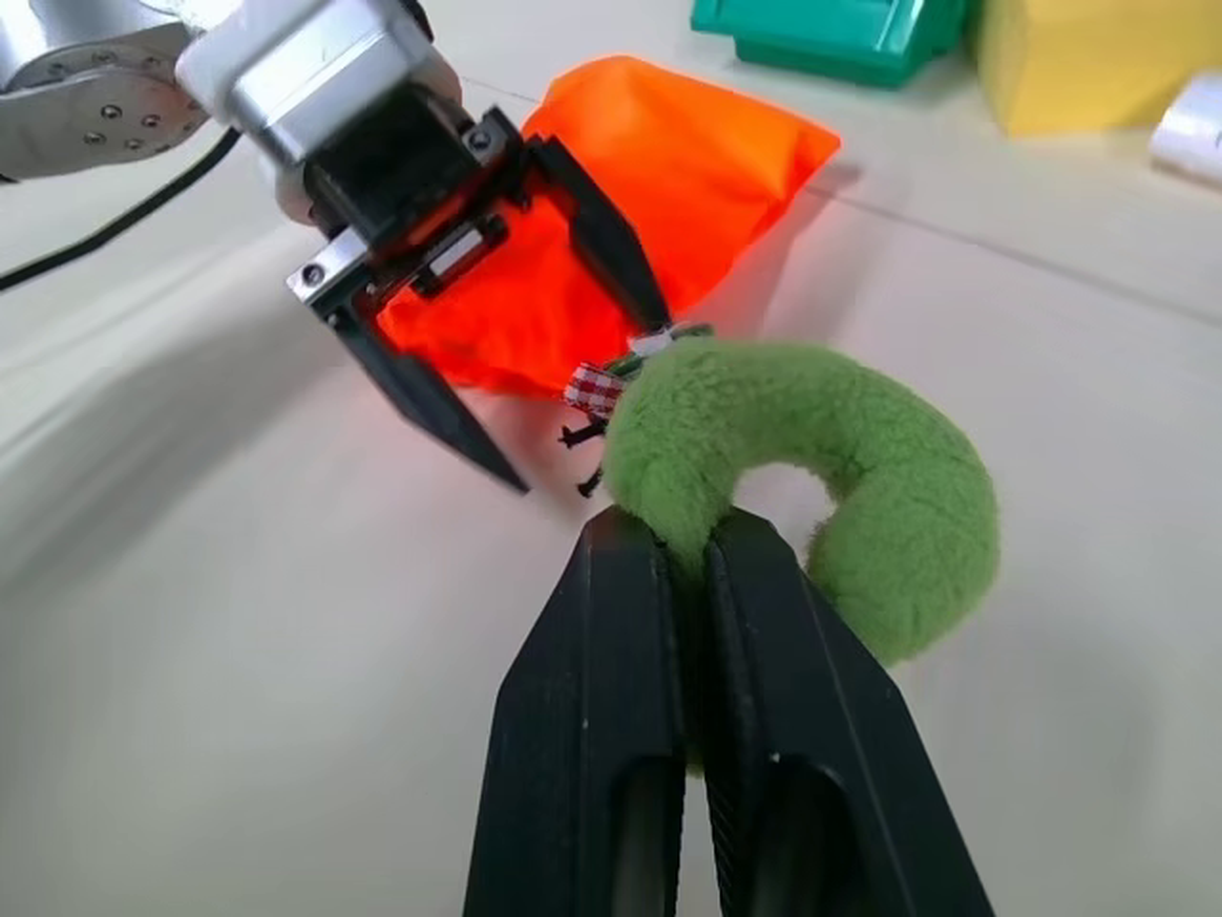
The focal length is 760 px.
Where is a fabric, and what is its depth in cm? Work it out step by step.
Pixel: (715, 409)
Opposite edges: (619, 406), (995, 565)
Span in the image = sqrt((995 - 619)^2 + (565 - 406)^2) = 408 px
True span ≈ 4.9 cm
Depth = focal length * true span / span in the image = 760 * 4.9 / 408 = 9.1 cm
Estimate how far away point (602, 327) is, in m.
0.25
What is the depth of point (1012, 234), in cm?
28.4
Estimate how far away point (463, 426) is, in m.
0.21
